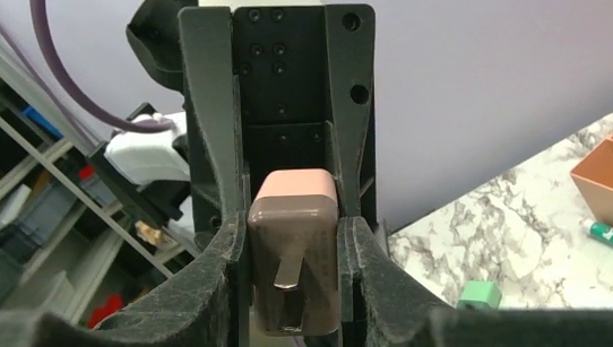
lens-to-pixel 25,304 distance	2.220 metres
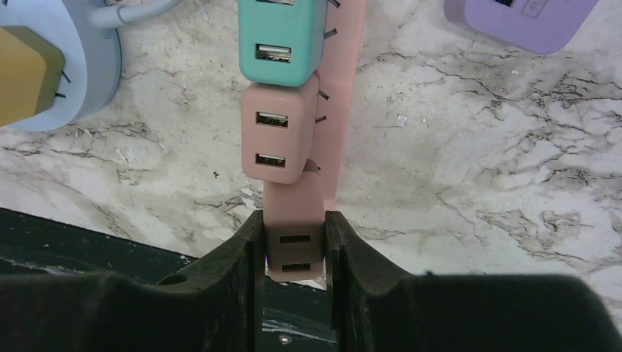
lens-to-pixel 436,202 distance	0.217 metres
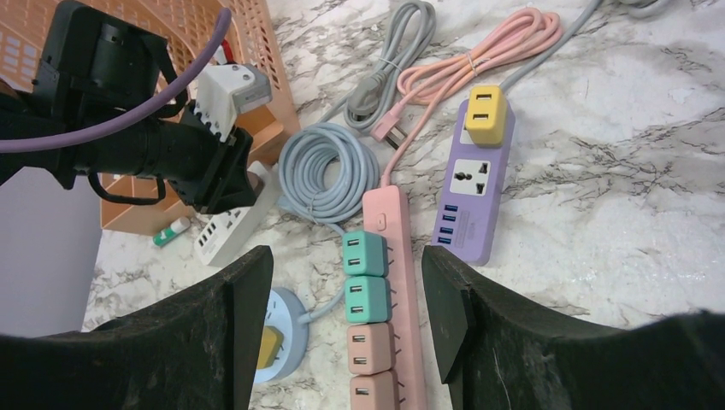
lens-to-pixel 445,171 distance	0.362 metres
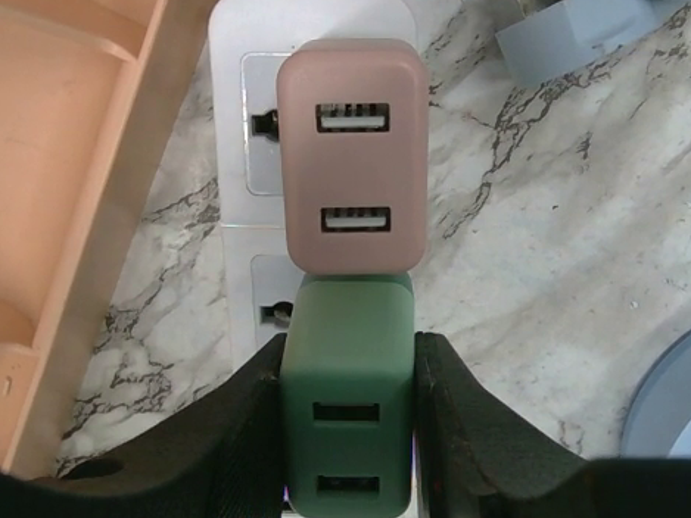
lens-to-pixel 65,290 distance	0.160 metres
